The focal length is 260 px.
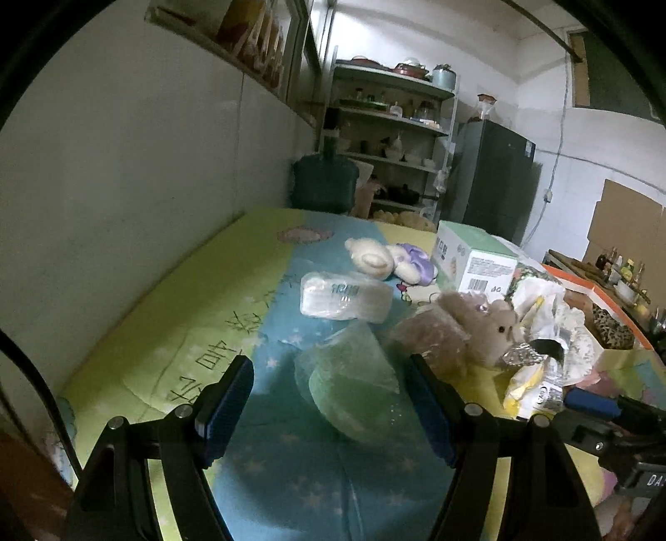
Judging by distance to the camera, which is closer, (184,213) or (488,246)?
(488,246)

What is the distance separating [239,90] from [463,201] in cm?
189.8

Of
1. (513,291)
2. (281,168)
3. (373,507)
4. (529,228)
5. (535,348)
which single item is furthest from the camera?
(529,228)

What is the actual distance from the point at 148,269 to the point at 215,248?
4.14 inches

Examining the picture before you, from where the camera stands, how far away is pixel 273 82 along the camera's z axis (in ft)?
1.36

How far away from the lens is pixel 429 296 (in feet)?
0.80

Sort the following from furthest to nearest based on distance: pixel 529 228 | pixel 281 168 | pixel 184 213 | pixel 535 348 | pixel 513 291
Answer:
pixel 529 228 → pixel 281 168 → pixel 184 213 → pixel 513 291 → pixel 535 348

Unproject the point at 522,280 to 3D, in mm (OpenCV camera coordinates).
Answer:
(187, -10, 198)

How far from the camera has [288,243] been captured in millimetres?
325

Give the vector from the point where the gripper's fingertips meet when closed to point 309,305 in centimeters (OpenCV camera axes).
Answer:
(-1.2, -2.7, 1.0)

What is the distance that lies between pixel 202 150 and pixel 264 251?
0.520 feet

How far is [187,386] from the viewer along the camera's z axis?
0.12m

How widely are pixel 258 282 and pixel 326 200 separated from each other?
80.2cm

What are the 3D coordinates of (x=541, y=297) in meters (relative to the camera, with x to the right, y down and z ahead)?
(0.206, 0.007, 0.186)

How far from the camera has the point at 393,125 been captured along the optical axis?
1737 mm

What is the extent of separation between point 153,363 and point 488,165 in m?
2.14

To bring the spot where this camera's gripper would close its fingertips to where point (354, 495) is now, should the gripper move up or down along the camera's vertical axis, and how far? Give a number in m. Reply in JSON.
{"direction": "down", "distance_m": 0.055}

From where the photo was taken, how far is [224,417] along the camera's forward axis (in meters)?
0.07

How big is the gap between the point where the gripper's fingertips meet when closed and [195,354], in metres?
0.09

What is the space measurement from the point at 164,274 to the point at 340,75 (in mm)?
2185

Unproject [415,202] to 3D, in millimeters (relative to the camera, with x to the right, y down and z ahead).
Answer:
(699, -737, 1949)

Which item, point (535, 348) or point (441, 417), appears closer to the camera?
point (441, 417)

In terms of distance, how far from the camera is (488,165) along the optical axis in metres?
1.49

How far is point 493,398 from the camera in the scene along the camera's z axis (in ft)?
0.45

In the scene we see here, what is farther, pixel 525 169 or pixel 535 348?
pixel 525 169

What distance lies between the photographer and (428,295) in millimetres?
246

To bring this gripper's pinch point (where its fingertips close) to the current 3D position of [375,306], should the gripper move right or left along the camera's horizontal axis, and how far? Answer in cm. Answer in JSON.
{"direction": "right", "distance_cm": 2.6}
